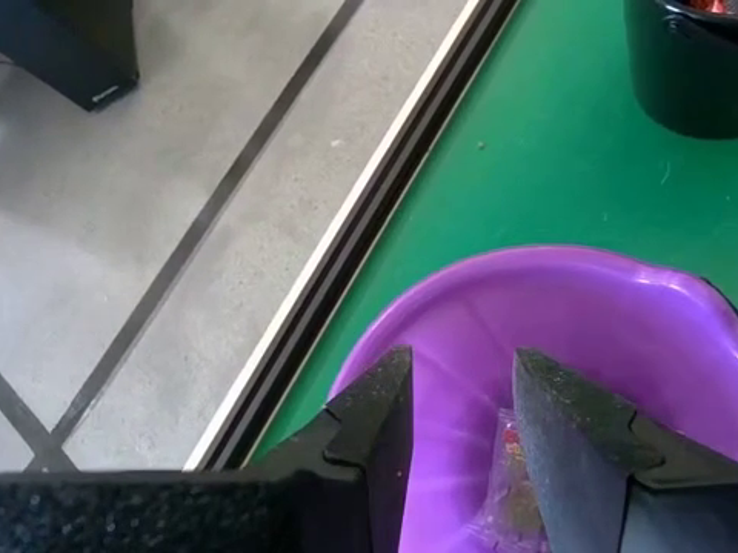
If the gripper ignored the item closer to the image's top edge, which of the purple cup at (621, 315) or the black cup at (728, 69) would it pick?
the purple cup
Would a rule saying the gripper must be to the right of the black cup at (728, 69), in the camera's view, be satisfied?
no
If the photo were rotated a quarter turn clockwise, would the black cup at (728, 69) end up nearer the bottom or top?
bottom
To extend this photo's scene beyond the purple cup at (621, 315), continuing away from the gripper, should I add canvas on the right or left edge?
right
